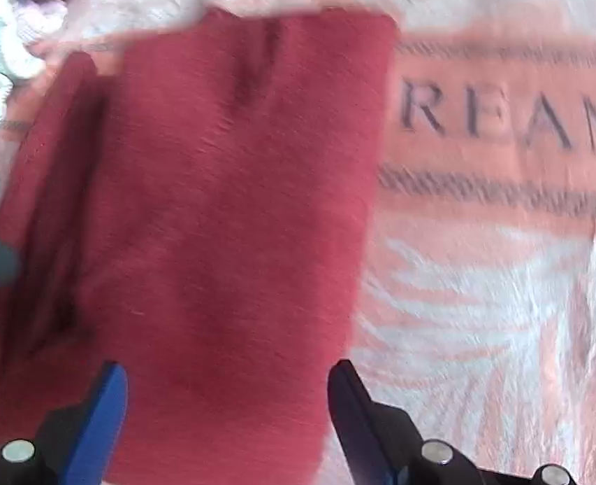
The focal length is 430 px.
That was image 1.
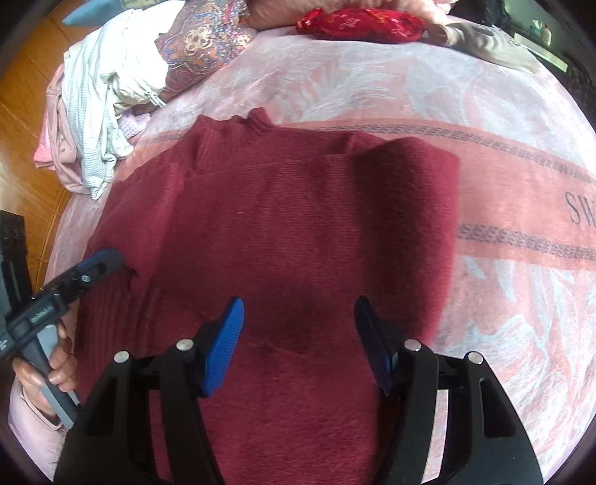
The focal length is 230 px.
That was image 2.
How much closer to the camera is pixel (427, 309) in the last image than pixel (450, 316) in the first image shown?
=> 0.077 m
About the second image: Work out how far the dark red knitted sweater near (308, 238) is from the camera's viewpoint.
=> 0.167 m
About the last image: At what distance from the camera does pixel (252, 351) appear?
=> 0.153 m
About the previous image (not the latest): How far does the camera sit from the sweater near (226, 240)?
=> 0.182 m
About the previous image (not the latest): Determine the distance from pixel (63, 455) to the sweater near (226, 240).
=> 0.123 m
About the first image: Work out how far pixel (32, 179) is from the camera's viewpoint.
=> 0.251 m
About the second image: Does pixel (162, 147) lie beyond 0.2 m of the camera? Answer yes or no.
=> yes
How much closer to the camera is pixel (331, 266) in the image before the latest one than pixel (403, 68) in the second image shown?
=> 0.056 m
